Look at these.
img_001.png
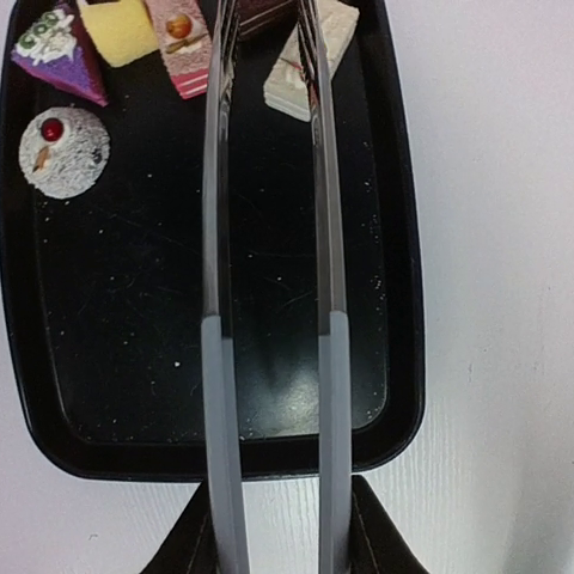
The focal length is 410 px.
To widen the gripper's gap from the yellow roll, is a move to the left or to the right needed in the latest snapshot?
right

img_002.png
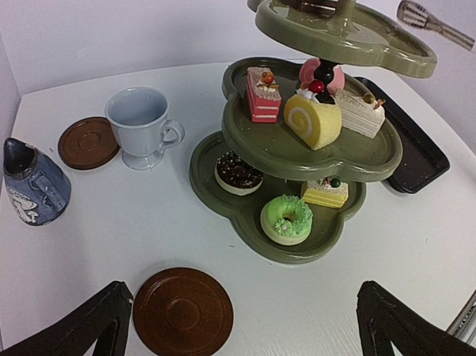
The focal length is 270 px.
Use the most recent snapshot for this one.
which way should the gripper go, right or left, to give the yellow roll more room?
left

